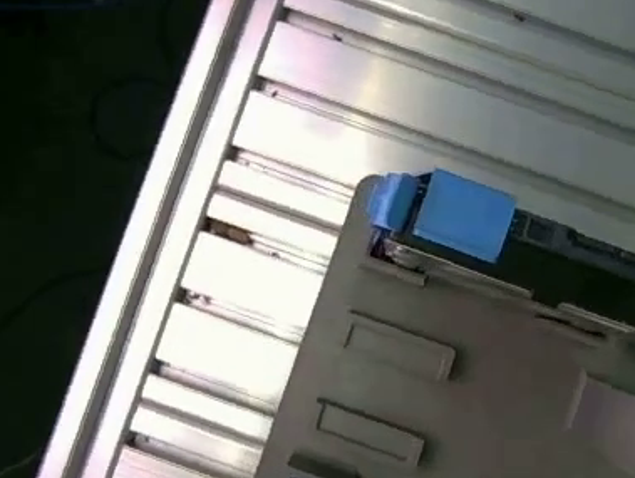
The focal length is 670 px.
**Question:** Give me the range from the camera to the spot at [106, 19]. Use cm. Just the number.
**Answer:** 124

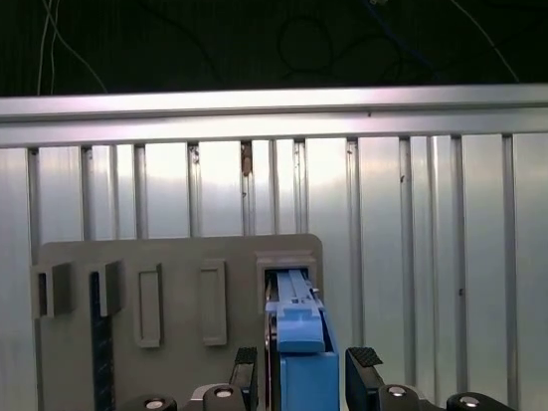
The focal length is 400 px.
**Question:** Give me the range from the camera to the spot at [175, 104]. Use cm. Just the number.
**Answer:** 30

